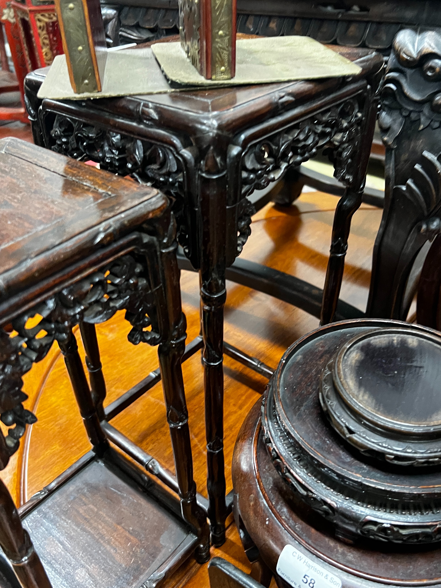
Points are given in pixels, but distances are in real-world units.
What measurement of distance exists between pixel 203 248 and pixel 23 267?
0.24 m

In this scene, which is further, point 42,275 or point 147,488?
point 147,488

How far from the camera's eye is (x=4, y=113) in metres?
1.99

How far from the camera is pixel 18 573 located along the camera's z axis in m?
0.52

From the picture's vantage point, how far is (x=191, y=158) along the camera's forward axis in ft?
1.74

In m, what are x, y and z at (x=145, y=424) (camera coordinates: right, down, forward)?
(-0.19, 0.32, 1.17)

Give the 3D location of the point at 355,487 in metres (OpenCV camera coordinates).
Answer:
(0.15, 0.22, 0.53)

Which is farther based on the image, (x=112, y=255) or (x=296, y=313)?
(x=296, y=313)

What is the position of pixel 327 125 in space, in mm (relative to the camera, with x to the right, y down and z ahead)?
(161, -254, 706)

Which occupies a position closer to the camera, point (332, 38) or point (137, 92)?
point (137, 92)

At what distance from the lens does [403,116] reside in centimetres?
89

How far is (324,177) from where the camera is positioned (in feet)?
5.74

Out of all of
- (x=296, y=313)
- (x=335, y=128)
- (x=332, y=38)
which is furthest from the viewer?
(x=296, y=313)

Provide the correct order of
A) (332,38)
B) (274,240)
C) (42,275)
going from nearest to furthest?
(42,275)
(332,38)
(274,240)

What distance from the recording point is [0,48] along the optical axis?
99.6 inches

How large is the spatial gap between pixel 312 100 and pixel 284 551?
58 cm

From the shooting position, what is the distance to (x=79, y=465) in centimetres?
99

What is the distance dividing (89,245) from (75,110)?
0.95ft

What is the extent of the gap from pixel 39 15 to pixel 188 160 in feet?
4.63

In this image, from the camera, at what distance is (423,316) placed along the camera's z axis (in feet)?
3.67

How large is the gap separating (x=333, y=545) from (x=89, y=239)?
0.46 metres

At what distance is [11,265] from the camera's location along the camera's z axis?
1.32 ft

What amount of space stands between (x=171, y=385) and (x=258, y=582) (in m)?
0.26
